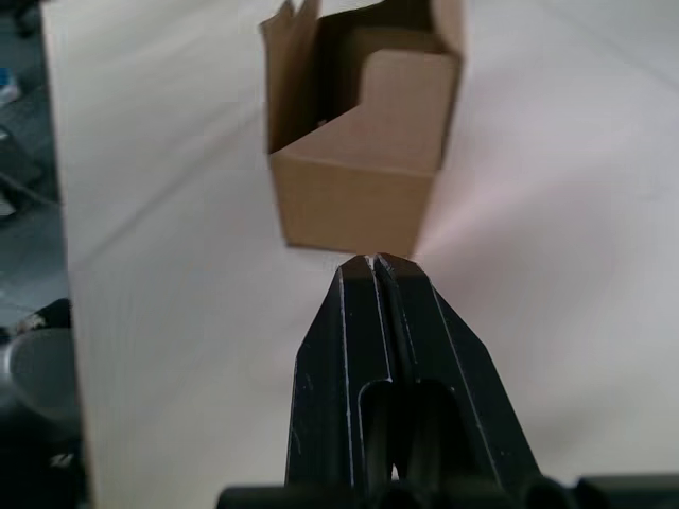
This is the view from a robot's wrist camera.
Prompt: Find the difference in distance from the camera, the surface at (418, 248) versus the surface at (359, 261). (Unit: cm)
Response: approx. 11 centimeters

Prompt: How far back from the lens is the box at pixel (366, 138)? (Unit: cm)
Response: approx. 15 centimeters

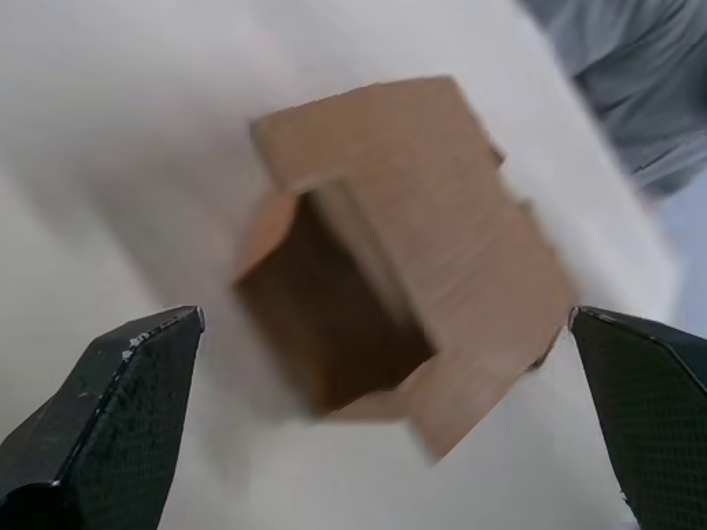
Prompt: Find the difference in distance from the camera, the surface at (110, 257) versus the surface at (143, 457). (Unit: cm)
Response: approx. 7 centimeters

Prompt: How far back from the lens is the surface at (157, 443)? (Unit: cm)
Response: approx. 8 centimeters

